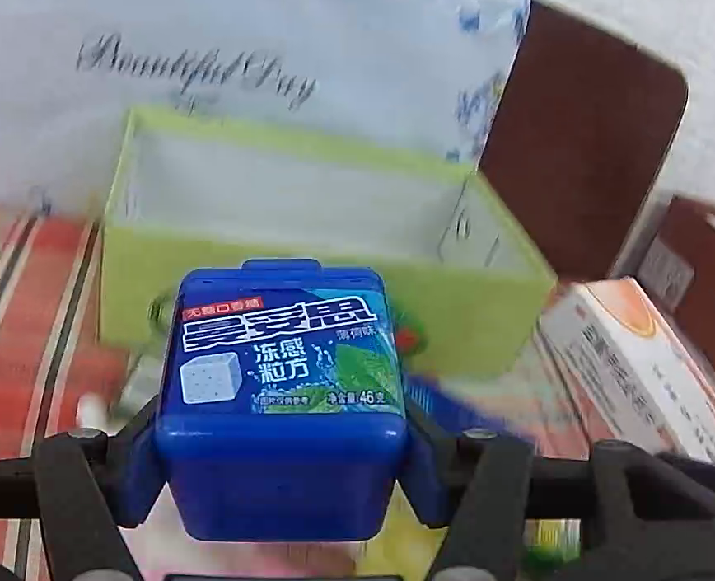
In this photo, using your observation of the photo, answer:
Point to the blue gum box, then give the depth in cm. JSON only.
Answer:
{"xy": [287, 384], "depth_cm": 11.9}

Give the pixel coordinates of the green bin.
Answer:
(174,272)

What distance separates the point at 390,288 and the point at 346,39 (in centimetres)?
19.1

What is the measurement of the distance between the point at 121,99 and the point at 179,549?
310 millimetres

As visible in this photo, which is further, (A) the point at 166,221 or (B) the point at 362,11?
(A) the point at 166,221

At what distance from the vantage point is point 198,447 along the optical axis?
0.110 metres

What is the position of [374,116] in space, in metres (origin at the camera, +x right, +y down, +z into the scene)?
(0.014, -0.132, 0.454)

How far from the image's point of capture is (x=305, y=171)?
460 millimetres

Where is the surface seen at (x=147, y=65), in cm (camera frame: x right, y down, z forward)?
(-14.4, -15.7, 38.8)

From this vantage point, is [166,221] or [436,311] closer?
[436,311]

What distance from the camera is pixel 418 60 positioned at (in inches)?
17.13

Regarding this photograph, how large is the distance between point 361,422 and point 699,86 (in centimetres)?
60.2

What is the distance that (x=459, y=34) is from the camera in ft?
1.410

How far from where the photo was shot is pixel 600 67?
1.564ft

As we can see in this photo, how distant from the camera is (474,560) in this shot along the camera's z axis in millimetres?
69

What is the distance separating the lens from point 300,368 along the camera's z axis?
0.122 meters

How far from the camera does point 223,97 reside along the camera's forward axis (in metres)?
0.416

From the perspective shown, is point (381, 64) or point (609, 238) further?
point (609, 238)

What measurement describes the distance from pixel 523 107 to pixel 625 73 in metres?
0.111
